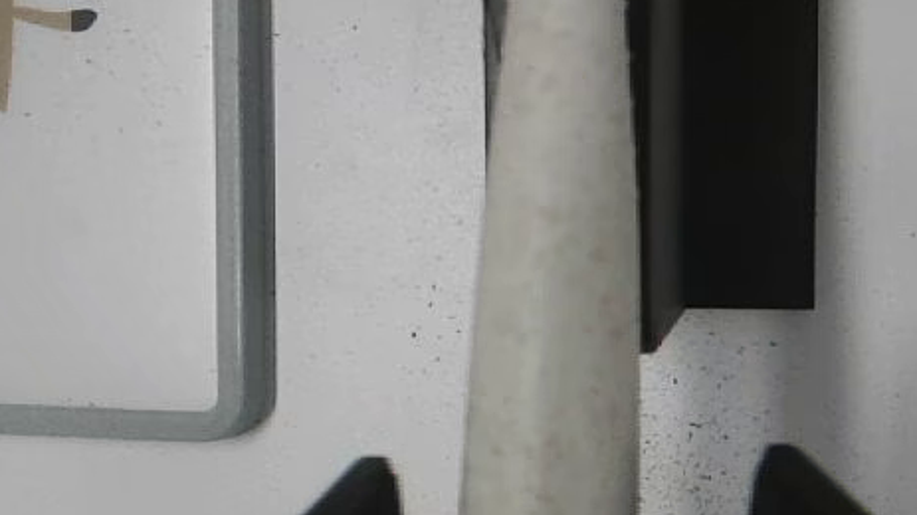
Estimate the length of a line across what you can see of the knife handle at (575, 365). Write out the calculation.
Actual size ≈ 1.7 cm
Edge pixels: (471, 362), (637, 367)
Size in the image = √((637 - 471)² + (367 - 362)²) = 166 px
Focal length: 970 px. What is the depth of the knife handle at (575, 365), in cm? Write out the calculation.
Distance from the camera = focal length · actual size / size in the image = 970 · 1.7 / 166 = 9.9 cm
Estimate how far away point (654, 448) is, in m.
0.241
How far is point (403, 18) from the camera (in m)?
0.239
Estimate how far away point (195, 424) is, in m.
0.248
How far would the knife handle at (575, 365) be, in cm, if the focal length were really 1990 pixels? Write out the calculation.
Distance from the camera = focal length · actual size / size in the image = 1990 · 1.7 / 166 = 20.4 cm
